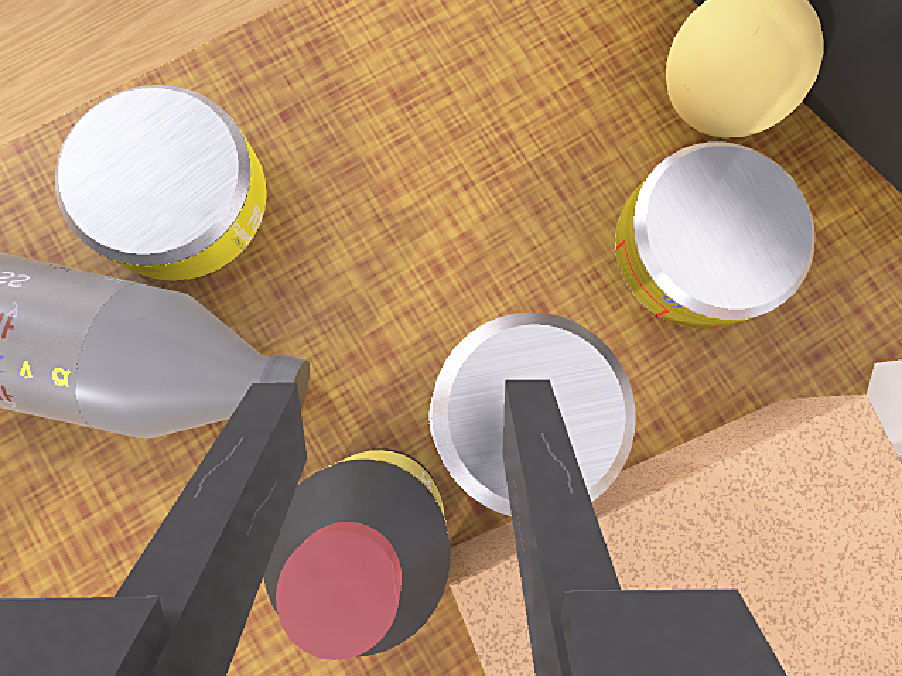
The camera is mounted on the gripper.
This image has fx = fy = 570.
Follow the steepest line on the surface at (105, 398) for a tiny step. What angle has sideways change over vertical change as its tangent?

About 57 deg.

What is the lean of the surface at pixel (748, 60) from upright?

About 53 deg.

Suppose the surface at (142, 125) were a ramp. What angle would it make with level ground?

About 0 deg.

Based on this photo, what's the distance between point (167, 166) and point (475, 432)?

About 8 inches.

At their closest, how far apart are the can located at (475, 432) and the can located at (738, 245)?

About 3 inches.

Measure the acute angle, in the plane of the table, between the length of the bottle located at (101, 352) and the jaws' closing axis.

About 13 deg.

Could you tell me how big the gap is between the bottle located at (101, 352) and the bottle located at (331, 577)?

About 1 inch.

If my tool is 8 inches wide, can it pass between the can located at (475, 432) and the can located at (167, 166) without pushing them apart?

No.

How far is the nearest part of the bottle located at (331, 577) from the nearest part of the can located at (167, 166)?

About 4 inches.

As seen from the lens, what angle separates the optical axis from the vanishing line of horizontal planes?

About 81 deg.

